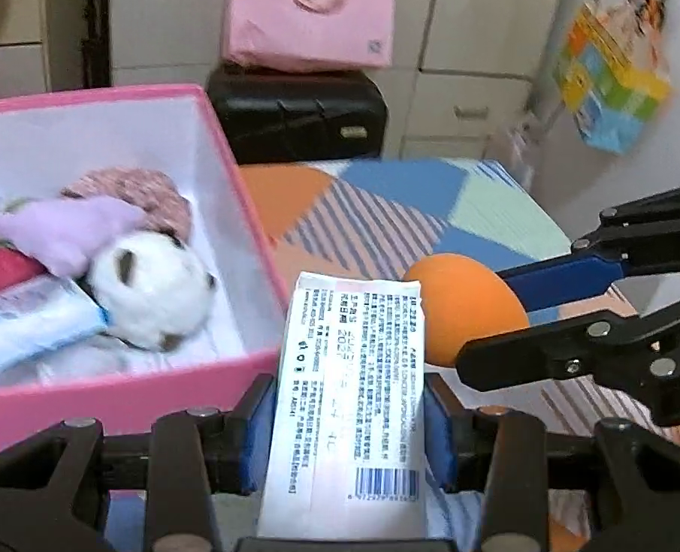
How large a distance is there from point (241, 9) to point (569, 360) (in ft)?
3.121

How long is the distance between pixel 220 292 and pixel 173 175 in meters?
0.134

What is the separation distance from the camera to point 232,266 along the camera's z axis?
0.365 metres

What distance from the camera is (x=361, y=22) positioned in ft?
3.226

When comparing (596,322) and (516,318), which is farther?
(516,318)

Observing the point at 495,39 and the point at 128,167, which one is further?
the point at 495,39

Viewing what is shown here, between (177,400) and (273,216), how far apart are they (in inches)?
11.10

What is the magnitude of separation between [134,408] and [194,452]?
0.496 ft

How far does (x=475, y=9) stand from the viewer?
1.164m

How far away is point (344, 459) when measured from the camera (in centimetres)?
13.1

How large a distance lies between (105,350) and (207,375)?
10.8cm

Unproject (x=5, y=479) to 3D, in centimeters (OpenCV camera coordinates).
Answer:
(-5.2, 3.2, 7.3)

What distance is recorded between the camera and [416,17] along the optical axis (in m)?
1.146

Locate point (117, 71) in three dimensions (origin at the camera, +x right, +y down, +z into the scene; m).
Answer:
(-0.463, -0.421, 1.047)

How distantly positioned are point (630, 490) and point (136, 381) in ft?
0.624

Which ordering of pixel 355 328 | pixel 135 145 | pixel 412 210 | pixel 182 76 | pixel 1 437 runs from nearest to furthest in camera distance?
pixel 355 328, pixel 1 437, pixel 135 145, pixel 412 210, pixel 182 76

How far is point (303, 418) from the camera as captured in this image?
13.7cm

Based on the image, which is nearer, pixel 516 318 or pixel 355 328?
pixel 355 328

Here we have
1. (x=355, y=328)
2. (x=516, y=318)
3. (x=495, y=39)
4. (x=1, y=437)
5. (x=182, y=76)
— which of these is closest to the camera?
(x=355, y=328)

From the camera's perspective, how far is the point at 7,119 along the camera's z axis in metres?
0.375

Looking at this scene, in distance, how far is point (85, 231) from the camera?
336mm

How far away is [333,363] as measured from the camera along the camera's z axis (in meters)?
0.147

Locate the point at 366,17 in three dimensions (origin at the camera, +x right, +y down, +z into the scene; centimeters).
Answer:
(4.9, -48.7, 98.1)
